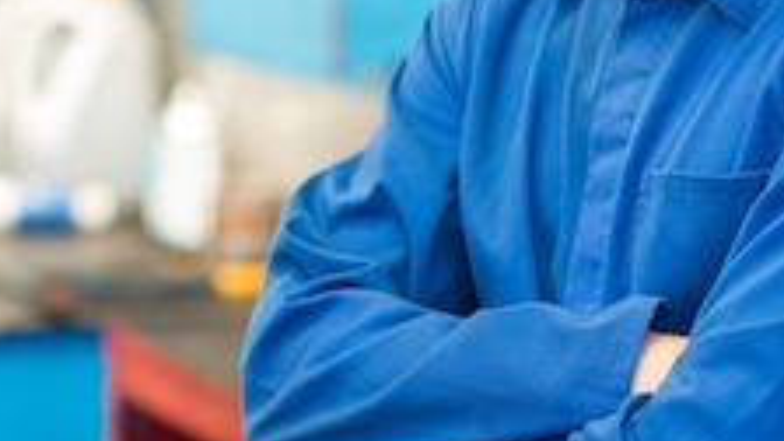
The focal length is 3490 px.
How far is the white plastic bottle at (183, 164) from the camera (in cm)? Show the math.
Endpoints: (193, 76), (174, 249)
Physical span ≈ 21.9 cm
Apparent span = √((193 - 174)² + (249 - 76)²) = 174 px
Depth = focal length × physical span / apparent span = 3490 × 21.9 / 174 = 439.3 cm
